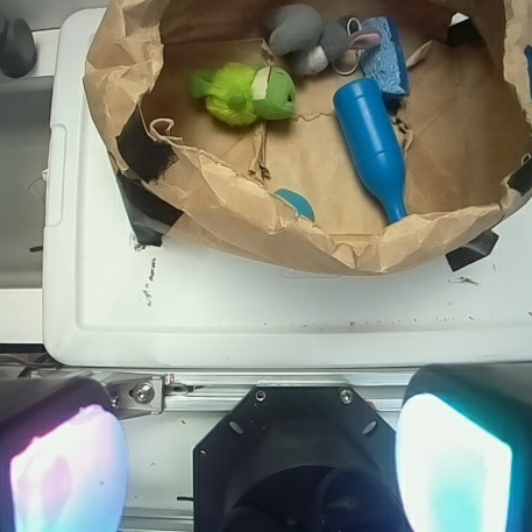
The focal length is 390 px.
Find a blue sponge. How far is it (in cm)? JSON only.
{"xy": [384, 52], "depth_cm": 26.1}
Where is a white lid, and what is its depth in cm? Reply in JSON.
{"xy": [299, 312], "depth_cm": 27.5}
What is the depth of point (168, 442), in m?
0.272
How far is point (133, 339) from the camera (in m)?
0.276
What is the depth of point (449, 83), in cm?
28.1
